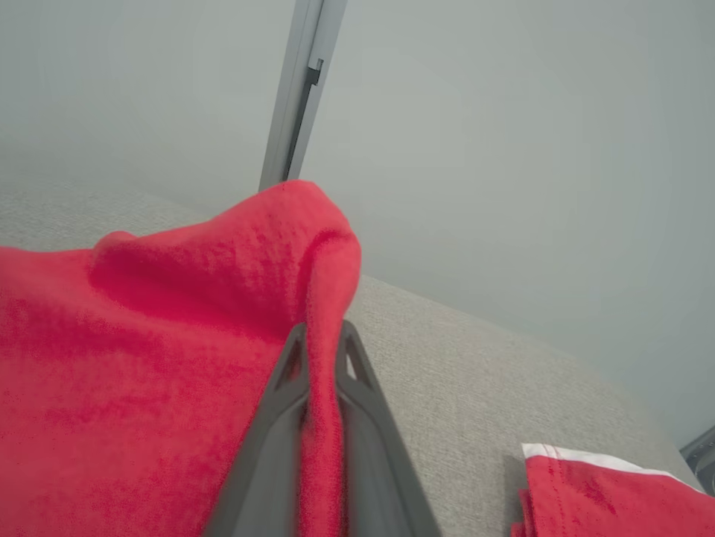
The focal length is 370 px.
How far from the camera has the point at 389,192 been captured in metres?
0.638

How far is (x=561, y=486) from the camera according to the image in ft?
0.628

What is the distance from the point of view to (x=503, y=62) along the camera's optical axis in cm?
54.4

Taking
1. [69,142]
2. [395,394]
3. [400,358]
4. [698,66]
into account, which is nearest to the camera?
[395,394]

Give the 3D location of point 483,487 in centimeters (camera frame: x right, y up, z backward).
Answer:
(6.9, -12.1, -20.3)

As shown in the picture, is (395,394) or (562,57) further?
(562,57)

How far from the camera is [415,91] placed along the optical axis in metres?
0.570

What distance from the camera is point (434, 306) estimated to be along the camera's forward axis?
37.0 cm

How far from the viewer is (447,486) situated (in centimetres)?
19.3

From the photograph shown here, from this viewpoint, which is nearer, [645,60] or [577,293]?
[645,60]

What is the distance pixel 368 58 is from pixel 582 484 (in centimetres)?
56.3

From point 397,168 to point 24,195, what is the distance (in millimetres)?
492

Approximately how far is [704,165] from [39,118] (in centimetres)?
110.3

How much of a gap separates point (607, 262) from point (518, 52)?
0.353 metres

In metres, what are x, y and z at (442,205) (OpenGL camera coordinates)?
(0.135, 0.102, -0.636)

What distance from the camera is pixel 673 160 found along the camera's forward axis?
566 mm

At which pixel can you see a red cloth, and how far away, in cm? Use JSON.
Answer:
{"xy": [605, 496], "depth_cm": 18.2}

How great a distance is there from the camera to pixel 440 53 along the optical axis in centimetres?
54.8
